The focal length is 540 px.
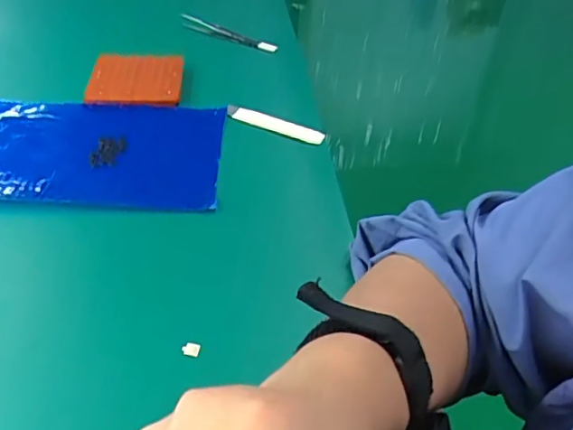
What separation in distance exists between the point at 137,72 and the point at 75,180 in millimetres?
149

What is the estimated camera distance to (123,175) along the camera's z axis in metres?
0.45

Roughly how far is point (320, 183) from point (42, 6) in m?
1.21

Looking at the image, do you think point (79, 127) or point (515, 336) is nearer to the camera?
point (515, 336)

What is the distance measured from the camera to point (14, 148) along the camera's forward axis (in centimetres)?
47.7

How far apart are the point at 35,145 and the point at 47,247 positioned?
12.8 centimetres

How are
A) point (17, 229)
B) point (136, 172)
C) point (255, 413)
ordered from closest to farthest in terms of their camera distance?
point (255, 413) < point (17, 229) < point (136, 172)

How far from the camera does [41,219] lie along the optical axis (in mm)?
410

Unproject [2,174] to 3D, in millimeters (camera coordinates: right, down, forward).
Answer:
(-234, -33, 448)

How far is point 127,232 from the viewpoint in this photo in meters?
0.42

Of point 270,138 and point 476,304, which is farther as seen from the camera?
point 270,138

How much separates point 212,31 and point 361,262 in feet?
1.32

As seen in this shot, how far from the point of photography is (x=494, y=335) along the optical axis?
300 mm

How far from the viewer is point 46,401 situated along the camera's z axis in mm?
310

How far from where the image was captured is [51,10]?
1.38 meters

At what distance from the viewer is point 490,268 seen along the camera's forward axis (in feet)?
0.96

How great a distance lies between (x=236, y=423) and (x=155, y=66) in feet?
1.60

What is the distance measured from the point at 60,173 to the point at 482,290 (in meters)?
0.34

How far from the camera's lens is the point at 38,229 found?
0.41 m

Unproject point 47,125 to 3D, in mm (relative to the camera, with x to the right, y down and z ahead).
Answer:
(-219, -82, 499)

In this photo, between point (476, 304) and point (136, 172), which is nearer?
point (476, 304)

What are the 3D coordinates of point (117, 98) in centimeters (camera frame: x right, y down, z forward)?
(-16.3, -11.3, 52.5)

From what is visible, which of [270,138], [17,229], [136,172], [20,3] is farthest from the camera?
[20,3]
